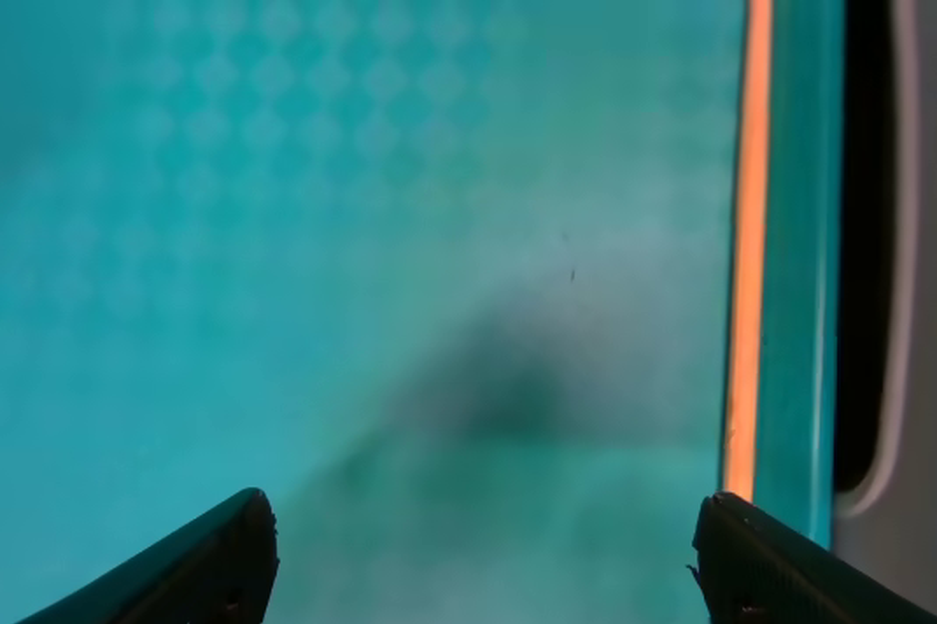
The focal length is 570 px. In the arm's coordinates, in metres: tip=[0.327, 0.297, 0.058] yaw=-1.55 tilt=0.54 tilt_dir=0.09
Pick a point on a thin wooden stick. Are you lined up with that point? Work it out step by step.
Thin wooden stick: pixel (748, 246)
Going straight down, the gripper lands at: (495, 465)
Gap right in the picture ≈ 0.069 m
Gap up in the picture ≈ 0.061 m
Picture right, in the arm's axes = (cos(yaw), sin(yaw)) = (cos(-1.55), sin(-1.55)) = (0.021, -1.000)
Picture up, in the arm's axes = (-sin(yaw), cos(yaw)) = (1.000, 0.021)
Move = gap right · picture right + gap up · picture up = 0.069 · (0.021, -1.000) + 0.061 · (1.000, 0.021) = (0.062, -0.068) m
Goal = tip + move = (0.327, 0.297) + (0.062, -0.068) = (0.389, 0.229) m
Distance to move = √(0.062² + (-0.068)²) = 0.092 m
Lined up (within 0.02 m)? 0.092 ≥ 0.02, so no
